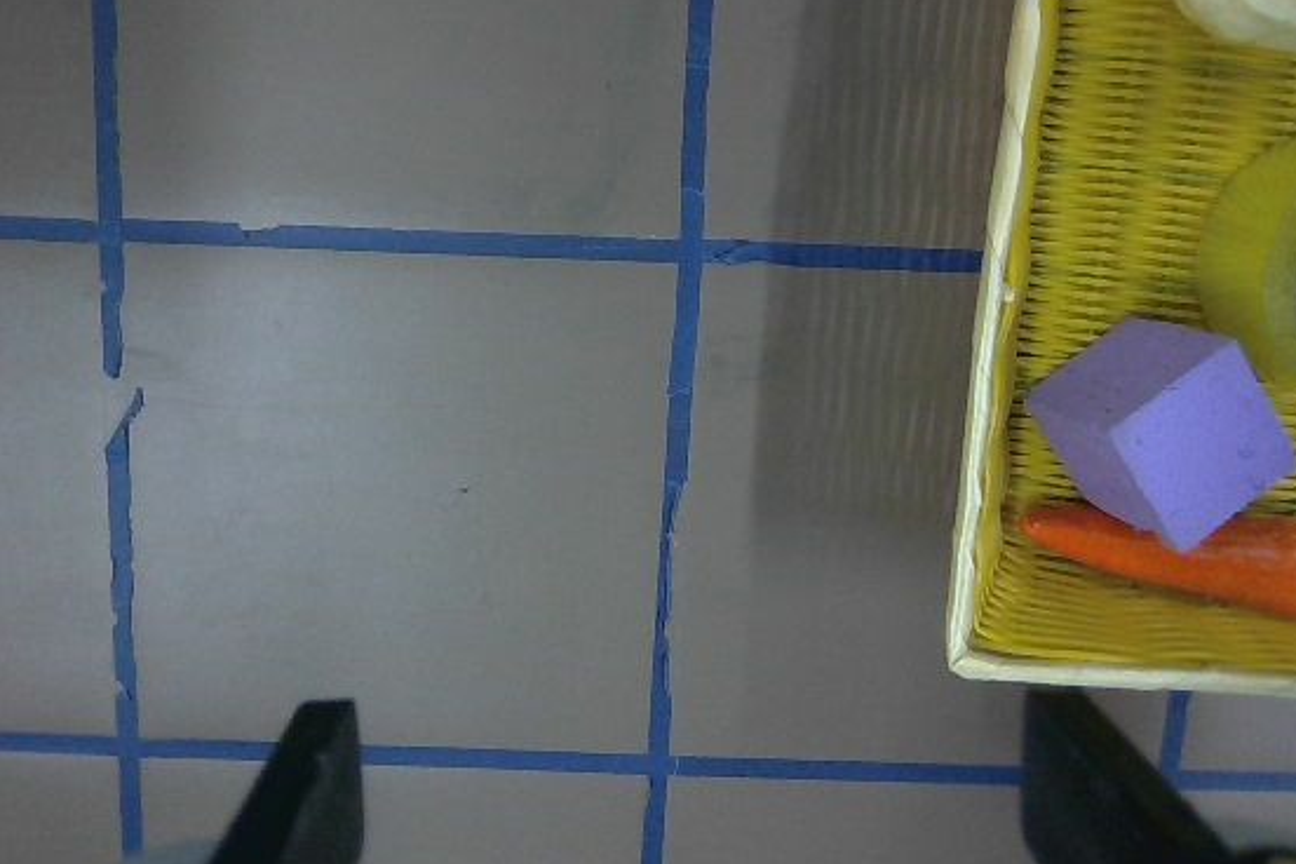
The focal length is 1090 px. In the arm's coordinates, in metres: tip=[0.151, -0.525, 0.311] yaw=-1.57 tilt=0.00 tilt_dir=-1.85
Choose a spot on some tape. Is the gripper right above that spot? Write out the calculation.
Tape: pixel (1269, 219)
Where the gripper would land: (630, 376)
Offset right in the image ≈ 0.244 m
Offset up in the image ≈ 0.062 m
Image right, in the arm's axes = (cos(yaw), sin(yaw)) = (cos(-1.57), sin(-1.57)) = (0.001, -1.000)
Image up, in the arm's axes = (-sin(yaw), cos(yaw)) = (1.000, 0.001)
Move = offset right * image right + offset up * image up = 0.244 * (0.001, -1.000) + 0.062 * (1.000, 0.001) = (0.062, -0.244) m
New position = tip + move = (0.151, -0.525) + (0.062, -0.244) = (0.213, -0.769) m
Distance to move = sqrt(0.062^2 + (-0.244)^2) = 0.252 m
Lined up (within 0.02 m)? 0.252 >= 0.02, so no
